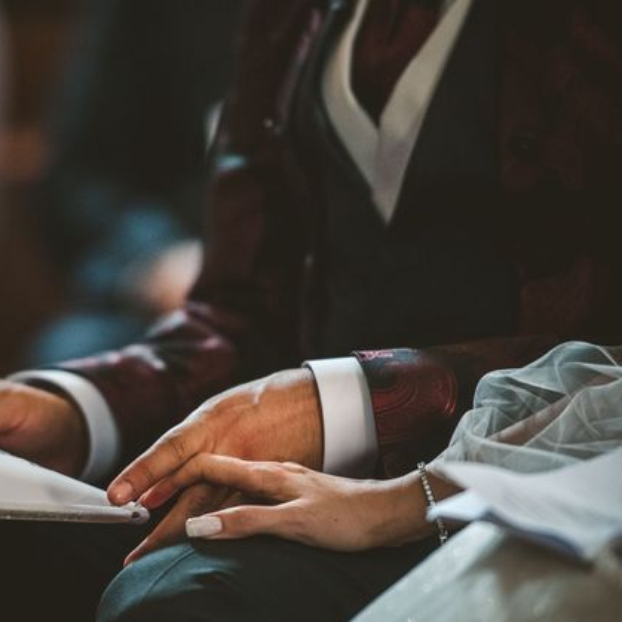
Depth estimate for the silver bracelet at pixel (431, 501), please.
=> 0.973 m.
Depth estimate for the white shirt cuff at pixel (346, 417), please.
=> 1.042 m.
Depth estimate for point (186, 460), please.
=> 0.994 m.
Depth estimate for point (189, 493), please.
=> 0.994 m.
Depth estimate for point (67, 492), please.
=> 1.001 m.
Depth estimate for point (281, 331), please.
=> 1.242 m.
